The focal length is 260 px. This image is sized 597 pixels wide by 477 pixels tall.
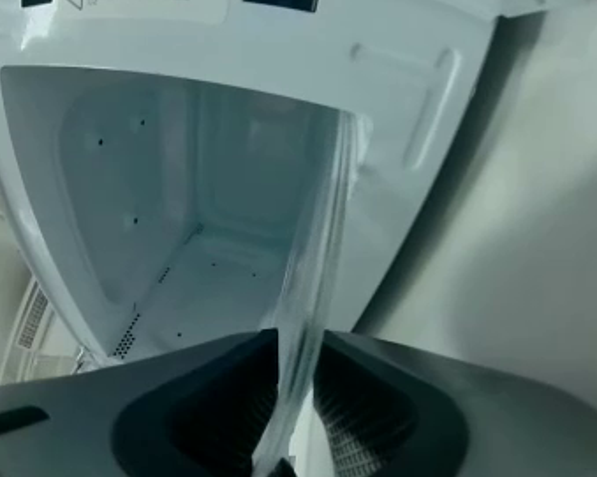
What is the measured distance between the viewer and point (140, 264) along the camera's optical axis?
290mm

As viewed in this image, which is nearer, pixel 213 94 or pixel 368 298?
pixel 368 298

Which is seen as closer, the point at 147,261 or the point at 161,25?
the point at 161,25

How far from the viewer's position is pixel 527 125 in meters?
0.07

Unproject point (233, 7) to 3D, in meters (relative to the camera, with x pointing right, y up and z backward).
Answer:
(-0.019, 0.066, -0.059)

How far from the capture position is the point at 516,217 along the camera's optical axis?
2.71 inches

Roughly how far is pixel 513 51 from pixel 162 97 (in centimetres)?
30.9

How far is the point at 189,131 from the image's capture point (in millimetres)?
318

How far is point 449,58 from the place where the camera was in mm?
62

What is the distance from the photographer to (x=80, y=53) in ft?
0.22

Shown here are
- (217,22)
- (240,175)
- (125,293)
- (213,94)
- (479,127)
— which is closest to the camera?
(217,22)

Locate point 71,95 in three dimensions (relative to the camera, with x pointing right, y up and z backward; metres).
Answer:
(-0.144, 0.086, -0.121)

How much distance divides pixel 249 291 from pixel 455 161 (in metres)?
0.32

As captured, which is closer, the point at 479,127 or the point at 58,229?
the point at 479,127

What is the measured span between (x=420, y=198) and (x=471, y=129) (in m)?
0.04

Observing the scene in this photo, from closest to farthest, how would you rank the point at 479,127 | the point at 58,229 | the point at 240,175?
1. the point at 479,127
2. the point at 58,229
3. the point at 240,175

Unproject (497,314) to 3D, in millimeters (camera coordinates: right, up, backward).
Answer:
(62, -25, -72)

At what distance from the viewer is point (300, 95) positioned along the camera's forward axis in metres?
0.07

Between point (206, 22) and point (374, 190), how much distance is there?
0.08 m

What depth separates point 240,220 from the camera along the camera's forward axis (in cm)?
42.4

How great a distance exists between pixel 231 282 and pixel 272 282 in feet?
0.20

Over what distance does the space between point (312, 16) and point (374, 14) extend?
1.8 centimetres

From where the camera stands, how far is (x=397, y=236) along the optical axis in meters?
0.10
